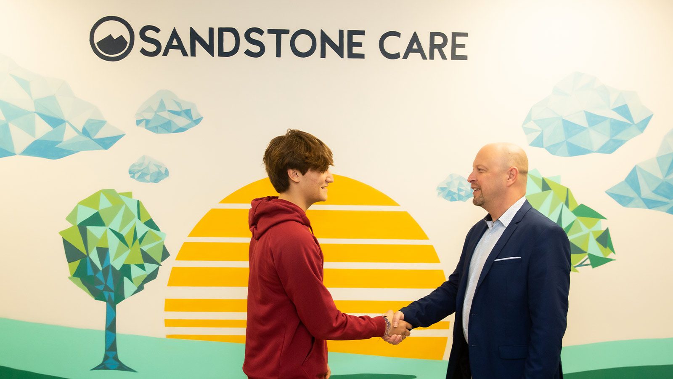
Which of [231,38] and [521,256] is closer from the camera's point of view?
[521,256]

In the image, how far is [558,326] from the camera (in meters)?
1.90

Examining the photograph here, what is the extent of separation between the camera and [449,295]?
257cm

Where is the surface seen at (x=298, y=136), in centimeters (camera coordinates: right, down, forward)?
(-17, -23, 213)

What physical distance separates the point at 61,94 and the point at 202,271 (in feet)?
4.36

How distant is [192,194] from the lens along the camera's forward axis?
289 centimetres

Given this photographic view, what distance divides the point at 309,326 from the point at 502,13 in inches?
84.1

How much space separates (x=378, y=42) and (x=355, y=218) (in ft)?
3.45

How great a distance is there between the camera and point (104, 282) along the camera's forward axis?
290 centimetres

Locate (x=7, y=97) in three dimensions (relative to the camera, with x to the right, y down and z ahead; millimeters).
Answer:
(-1936, -541, 2857)

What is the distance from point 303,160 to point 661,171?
231cm

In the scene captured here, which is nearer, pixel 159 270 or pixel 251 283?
pixel 251 283

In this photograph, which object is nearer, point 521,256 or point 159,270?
point 521,256

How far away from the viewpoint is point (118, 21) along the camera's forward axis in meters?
2.84

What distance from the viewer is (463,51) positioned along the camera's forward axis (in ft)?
9.45

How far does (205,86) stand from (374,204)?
47.9 inches

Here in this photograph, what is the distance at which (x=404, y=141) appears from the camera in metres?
2.91

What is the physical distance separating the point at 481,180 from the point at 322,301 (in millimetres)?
898

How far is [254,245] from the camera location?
2184 mm

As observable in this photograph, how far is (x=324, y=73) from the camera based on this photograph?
9.45 ft

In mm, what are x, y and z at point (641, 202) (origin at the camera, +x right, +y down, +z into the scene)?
(1869, 81, 2977)
